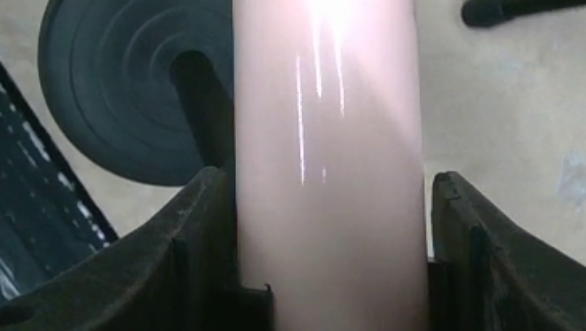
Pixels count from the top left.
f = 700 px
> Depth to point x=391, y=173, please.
114 mm
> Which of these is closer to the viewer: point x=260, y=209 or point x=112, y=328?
point x=112, y=328
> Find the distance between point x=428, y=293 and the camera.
119 mm
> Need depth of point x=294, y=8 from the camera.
112 mm
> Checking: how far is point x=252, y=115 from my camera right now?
117 mm
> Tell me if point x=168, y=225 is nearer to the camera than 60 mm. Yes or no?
no
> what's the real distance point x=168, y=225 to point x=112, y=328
40 mm
